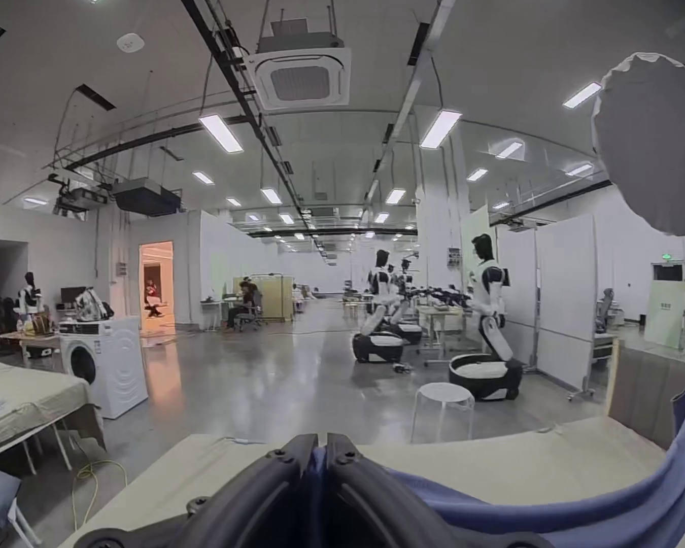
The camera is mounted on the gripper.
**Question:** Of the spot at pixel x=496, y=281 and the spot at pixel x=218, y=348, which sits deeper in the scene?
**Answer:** the spot at pixel x=218, y=348

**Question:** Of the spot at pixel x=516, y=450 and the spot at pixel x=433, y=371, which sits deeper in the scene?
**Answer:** the spot at pixel x=433, y=371

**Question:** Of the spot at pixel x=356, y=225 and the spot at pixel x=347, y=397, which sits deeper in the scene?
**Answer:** the spot at pixel x=356, y=225

